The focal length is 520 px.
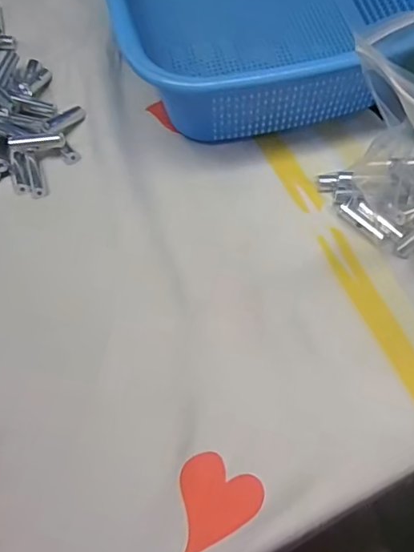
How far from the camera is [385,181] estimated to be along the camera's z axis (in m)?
0.33

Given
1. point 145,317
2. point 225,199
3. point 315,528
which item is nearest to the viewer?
point 315,528

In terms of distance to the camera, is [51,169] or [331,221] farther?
[51,169]

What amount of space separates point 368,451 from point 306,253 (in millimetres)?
121

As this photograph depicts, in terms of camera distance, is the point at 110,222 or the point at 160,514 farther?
the point at 110,222

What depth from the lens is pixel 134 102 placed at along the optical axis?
38.9cm

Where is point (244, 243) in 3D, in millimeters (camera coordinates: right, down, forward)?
(24, -20, 327)

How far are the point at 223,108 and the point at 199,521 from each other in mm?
240

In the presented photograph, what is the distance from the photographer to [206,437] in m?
0.28

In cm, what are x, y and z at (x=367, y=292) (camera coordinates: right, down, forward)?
(9.7, 1.0, 30.9)

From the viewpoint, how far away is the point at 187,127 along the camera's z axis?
1.167ft

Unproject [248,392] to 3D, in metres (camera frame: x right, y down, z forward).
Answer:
(0.023, 0.064, 0.288)

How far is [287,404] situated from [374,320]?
72mm

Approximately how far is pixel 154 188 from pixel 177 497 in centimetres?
18.7

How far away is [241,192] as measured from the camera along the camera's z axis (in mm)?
345

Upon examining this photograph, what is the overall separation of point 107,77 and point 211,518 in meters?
0.31

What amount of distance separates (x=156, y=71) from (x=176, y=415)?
0.653 feet

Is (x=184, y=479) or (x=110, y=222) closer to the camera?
(x=184, y=479)

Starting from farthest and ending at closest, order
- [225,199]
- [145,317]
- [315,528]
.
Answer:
[225,199] > [145,317] > [315,528]

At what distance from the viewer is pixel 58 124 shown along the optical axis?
375 millimetres

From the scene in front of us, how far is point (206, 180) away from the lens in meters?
0.35

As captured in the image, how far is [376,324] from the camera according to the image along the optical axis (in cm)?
30.0

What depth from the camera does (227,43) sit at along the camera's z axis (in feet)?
1.34
